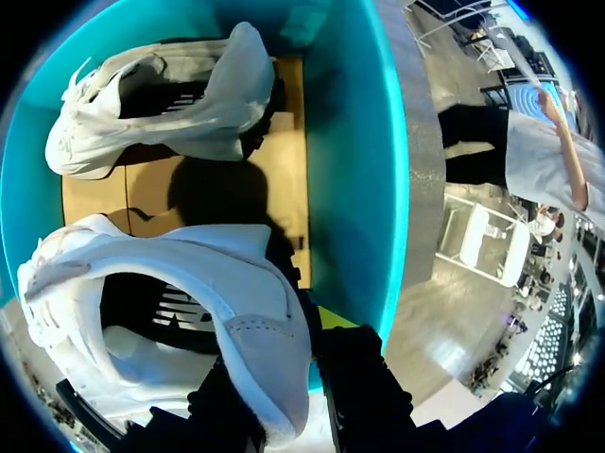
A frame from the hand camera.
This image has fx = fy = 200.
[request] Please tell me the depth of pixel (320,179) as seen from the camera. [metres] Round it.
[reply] 0.17
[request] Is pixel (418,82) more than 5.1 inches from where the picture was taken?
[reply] yes
